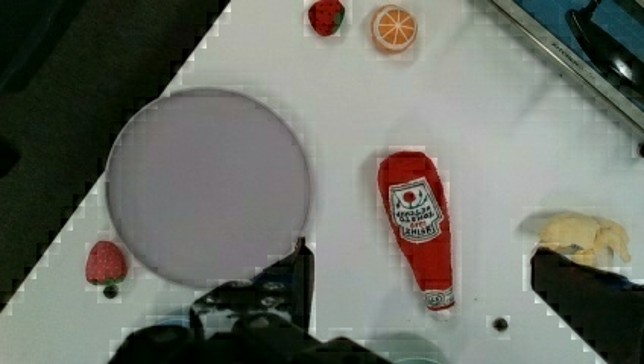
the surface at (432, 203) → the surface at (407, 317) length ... 5 inches.
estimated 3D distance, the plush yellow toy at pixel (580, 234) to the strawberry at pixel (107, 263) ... 20 inches.
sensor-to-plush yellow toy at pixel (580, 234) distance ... 19 inches.
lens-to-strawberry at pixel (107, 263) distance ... 20 inches.
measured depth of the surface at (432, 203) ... 19 inches.
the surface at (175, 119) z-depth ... 21 inches.
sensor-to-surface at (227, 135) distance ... 21 inches.
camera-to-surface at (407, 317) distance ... 20 inches.
